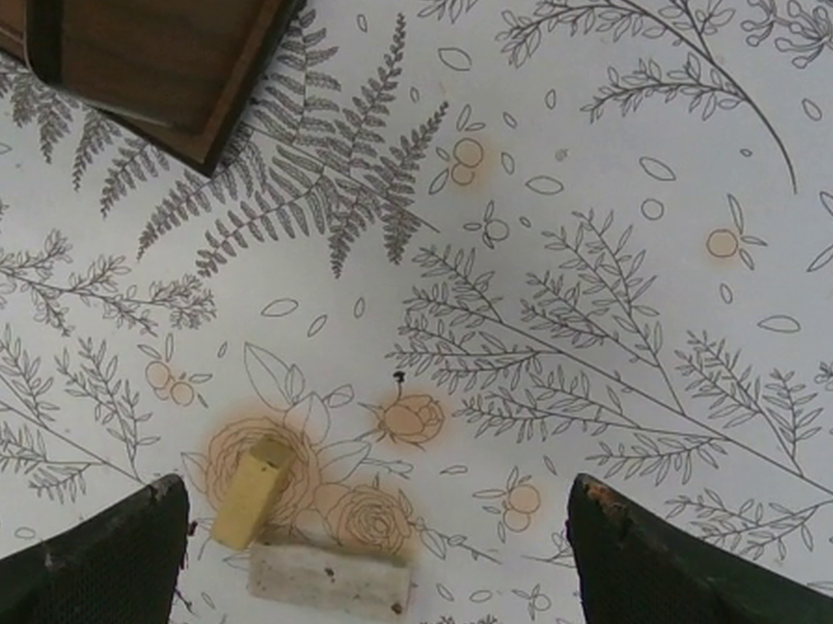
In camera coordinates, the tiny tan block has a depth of 230 millimetres.
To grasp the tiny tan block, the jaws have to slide left.
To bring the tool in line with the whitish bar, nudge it left.
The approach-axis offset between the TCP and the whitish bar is 28 millimetres.
